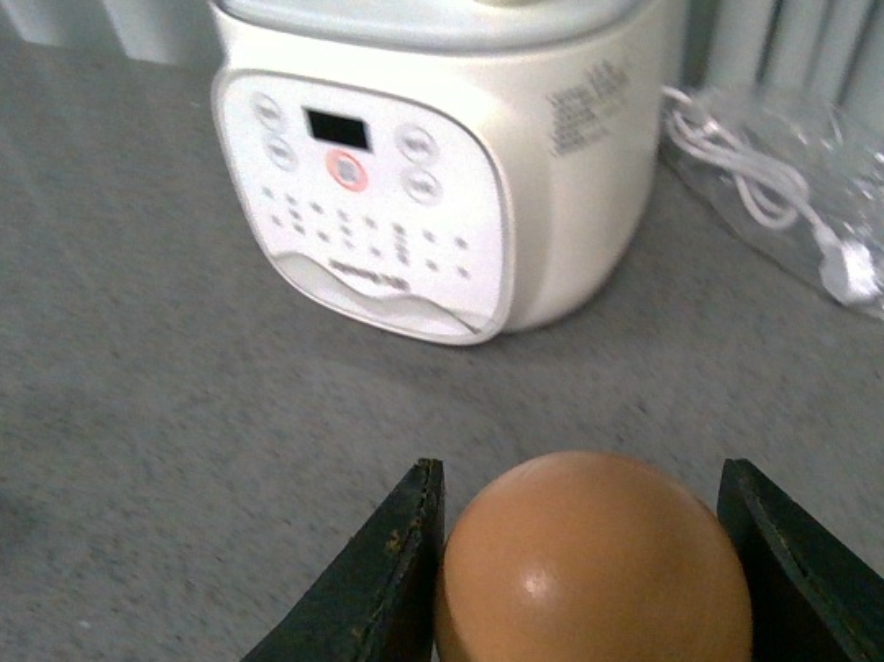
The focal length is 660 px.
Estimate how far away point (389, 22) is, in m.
0.239
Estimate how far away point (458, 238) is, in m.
0.279
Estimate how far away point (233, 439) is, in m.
0.320
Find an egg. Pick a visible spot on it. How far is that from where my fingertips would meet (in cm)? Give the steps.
Where the fingertips would meet: pixel (565, 482), depth: about 10.0 cm
Egg: pixel (596, 598), depth: about 7.2 cm
Ahead = object depth - fingertip depth = 7.2 - 10.0 = -2.8 cm
Right of the fingertips: about 0.1 cm
Down from the fingertips: about 0.7 cm
Straight-line distance = sqrt(ahead^2 + right^2 + down^2) = sqrt((-2.8)^2 + 0.1^2 + 0.7^2) = 2.9 cm
